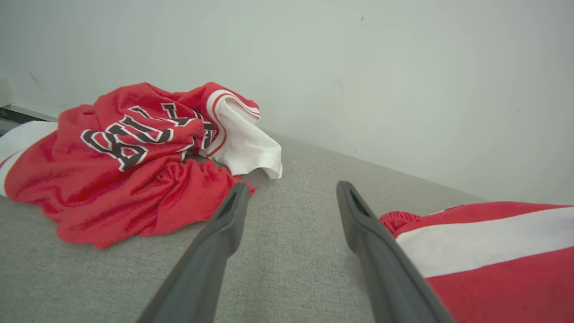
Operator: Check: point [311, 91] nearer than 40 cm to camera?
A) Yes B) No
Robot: B) No
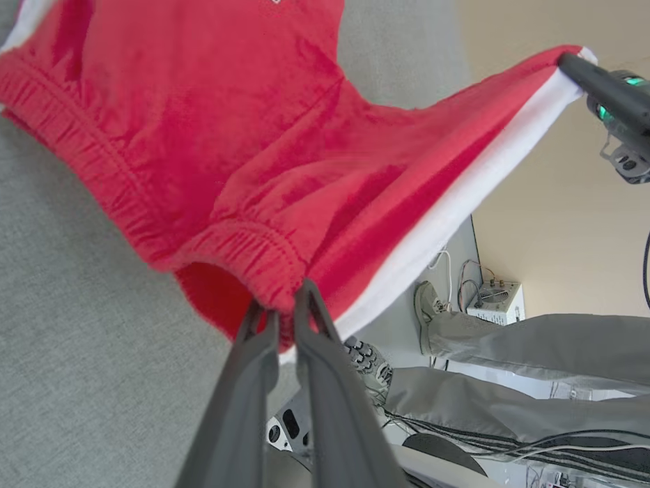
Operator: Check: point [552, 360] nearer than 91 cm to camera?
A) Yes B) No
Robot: A) Yes
